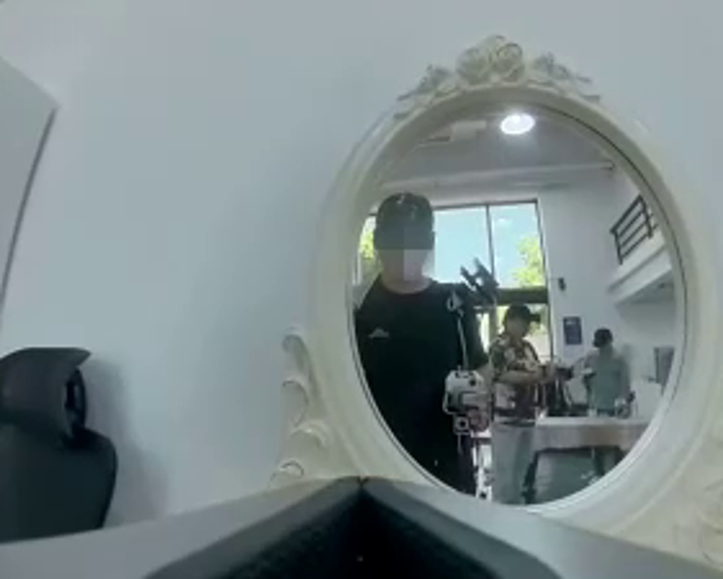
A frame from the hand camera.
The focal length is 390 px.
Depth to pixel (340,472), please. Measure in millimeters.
around 466 mm
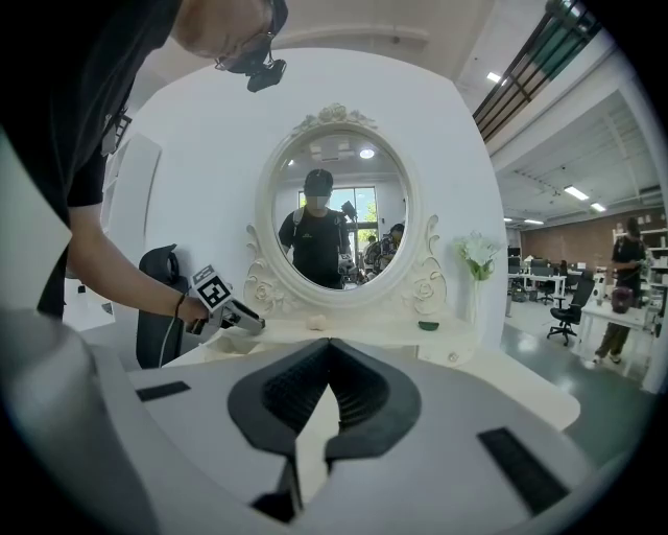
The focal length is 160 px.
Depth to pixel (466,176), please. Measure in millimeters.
around 427 mm
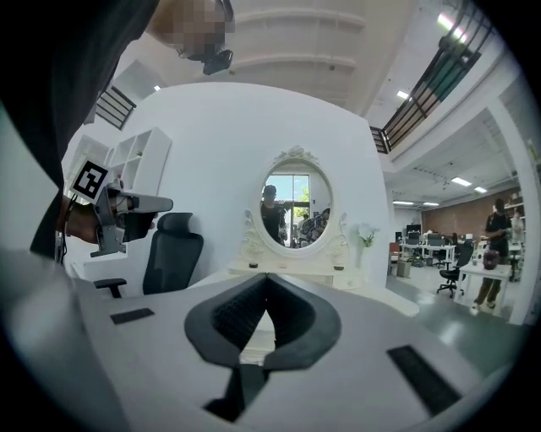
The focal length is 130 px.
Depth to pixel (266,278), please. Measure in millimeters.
around 98 mm
